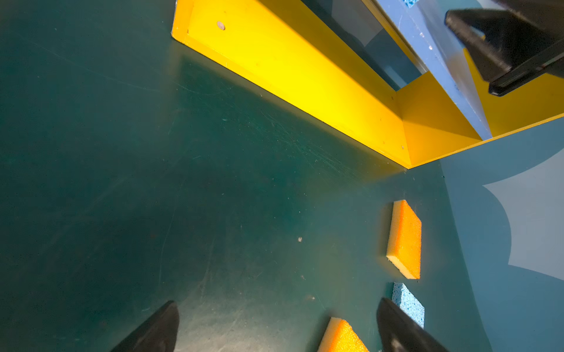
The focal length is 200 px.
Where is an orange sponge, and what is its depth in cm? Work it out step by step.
Location: (404, 242)
Edge pixels: (403, 274), (405, 200)
Span in pixels = √((405 − 403)² + (274 − 200)²) = 74 px
Real span ≈ 12.3 cm
Distance from the camera = focal length × real span / span in pixels = 200 × 12.3 / 74 = 33.2 cm
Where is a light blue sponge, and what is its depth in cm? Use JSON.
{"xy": [404, 299], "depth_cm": 29.9}
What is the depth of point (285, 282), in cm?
20.3
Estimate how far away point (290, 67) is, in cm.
27.4
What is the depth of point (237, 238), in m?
0.18
